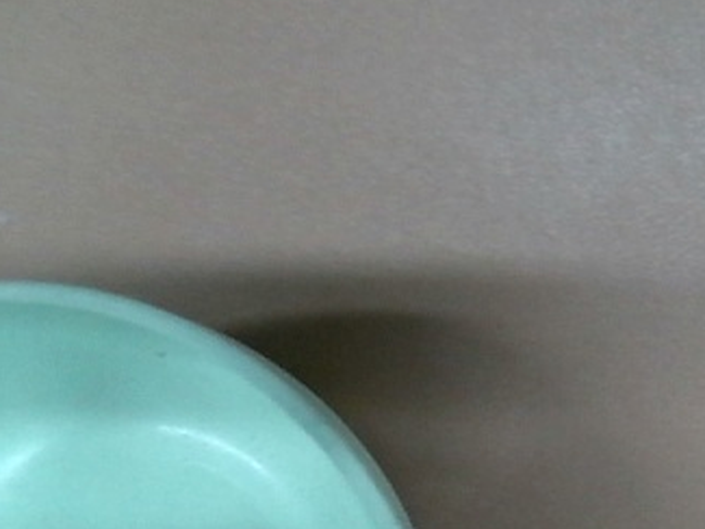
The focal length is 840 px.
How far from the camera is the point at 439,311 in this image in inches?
6.56

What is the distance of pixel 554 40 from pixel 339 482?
0.095 m

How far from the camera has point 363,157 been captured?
0.168m

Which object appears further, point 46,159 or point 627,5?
point 46,159

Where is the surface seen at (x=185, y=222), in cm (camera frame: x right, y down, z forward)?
(-3.2, -0.8, 17.5)

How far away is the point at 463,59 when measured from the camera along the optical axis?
16.5 centimetres

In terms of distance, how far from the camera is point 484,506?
0.544 ft

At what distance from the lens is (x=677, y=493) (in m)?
0.158

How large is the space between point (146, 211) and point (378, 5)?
2.41 inches

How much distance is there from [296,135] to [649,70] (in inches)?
2.76

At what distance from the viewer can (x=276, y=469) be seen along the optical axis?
0.564 feet

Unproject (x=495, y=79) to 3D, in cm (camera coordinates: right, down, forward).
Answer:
(2.8, -3.6, 16.3)

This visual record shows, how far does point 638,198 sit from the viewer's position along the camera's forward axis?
6.26 inches

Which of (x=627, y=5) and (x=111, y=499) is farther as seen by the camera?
(x=111, y=499)

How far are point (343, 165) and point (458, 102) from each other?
0.084 ft

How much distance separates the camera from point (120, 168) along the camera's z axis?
0.580 ft

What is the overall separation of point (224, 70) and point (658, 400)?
4.24 inches

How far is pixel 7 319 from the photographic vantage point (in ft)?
0.487

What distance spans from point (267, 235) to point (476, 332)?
46mm

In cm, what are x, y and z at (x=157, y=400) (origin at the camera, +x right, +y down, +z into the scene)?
(-3.8, 2.7, 17.2)
